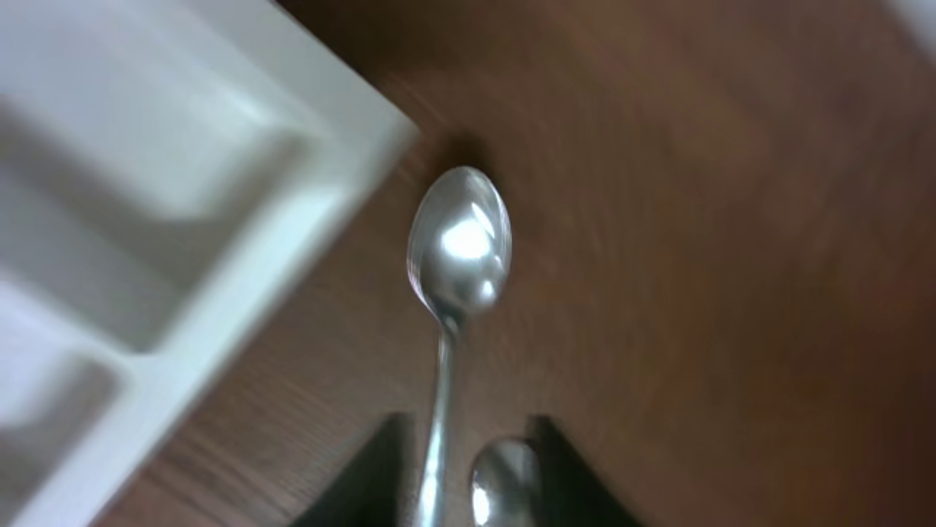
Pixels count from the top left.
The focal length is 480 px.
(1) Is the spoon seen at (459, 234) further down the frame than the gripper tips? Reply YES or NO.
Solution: NO
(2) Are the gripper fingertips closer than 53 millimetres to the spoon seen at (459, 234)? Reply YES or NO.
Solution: NO
